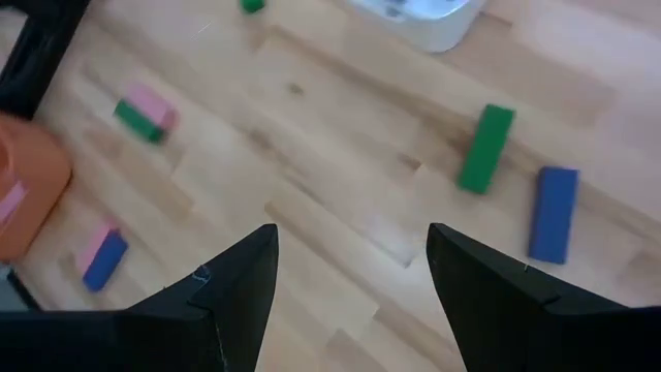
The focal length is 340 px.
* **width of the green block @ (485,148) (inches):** 1.0
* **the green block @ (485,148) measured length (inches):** 2.9
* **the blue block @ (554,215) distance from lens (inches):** 10.2
